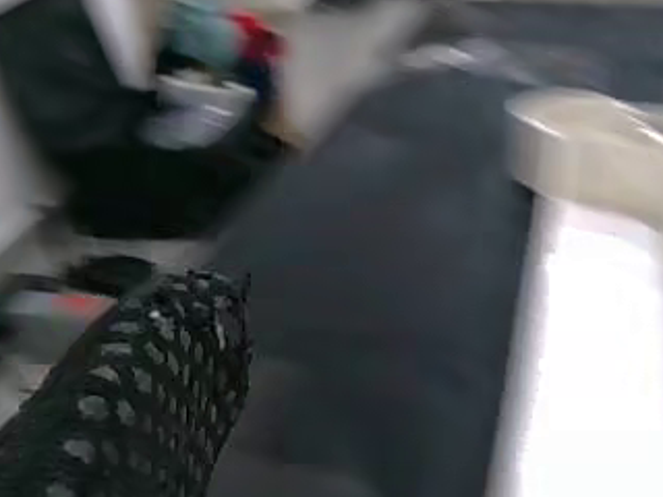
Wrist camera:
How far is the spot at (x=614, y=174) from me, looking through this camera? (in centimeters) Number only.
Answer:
34.5
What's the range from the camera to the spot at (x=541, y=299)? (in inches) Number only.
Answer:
11.3
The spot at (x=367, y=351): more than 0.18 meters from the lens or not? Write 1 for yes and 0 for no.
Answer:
1
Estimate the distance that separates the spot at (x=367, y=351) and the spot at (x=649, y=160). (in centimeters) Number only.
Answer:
15.2
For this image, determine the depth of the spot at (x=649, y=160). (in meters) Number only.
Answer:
0.340
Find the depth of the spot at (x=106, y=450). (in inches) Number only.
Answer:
2.7
